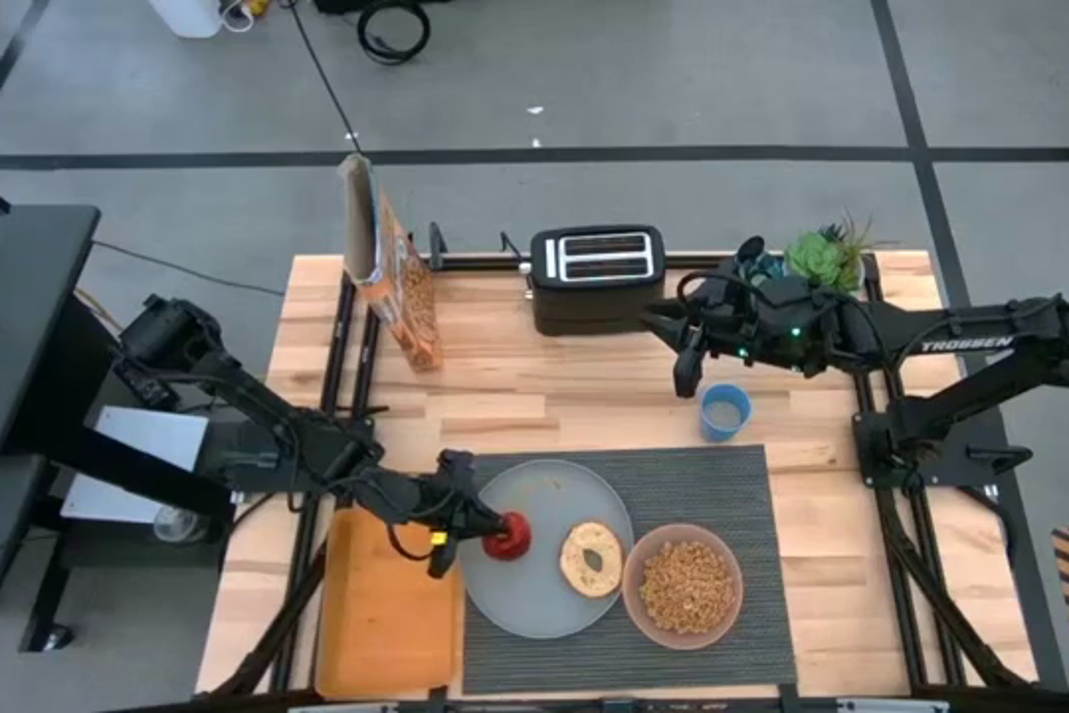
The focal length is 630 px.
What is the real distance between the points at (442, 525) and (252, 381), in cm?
29.8
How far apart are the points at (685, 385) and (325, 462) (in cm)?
46.1
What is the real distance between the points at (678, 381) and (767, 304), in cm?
13.0
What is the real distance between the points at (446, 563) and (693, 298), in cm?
44.8
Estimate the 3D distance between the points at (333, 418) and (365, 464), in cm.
17.7
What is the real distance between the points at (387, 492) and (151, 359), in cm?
30.2
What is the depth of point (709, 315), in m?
0.664
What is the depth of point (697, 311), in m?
0.764
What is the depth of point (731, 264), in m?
0.761
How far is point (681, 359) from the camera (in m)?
0.688
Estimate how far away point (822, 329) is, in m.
0.661
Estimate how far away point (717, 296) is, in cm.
66.8
